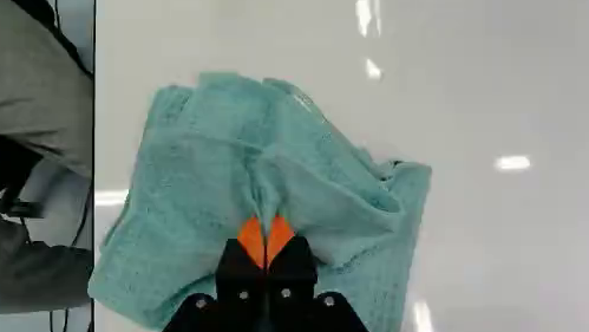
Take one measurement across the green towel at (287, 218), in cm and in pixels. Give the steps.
Actual span: about 18.9 cm
Edge pixels: (131, 187), (413, 244)
Span in the image = sqrt((413 - 131)^2 + (244 - 187)^2) = 288 px
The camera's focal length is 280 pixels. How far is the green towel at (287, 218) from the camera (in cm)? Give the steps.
Depth = focal length * actual span / span in the image = 280 * 18.9 / 288 = 18.4 cm
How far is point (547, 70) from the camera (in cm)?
24.1
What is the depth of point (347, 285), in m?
0.174
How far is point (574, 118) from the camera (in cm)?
23.1
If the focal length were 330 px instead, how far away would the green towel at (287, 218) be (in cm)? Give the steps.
Depth = focal length * actual span / span in the image = 330 * 18.9 / 288 = 21.7 cm
